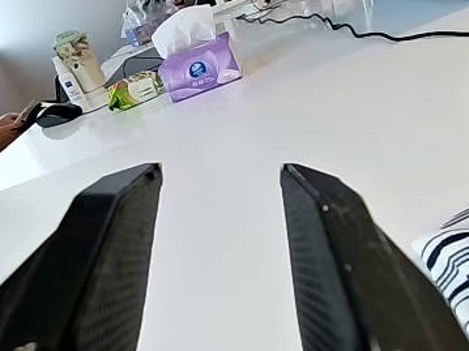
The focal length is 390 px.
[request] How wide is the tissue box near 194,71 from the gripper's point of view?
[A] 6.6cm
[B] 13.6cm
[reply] [A] 6.6cm
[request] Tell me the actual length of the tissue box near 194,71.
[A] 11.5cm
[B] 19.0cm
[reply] [A] 11.5cm
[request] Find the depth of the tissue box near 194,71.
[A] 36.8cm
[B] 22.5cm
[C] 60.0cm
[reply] [C] 60.0cm
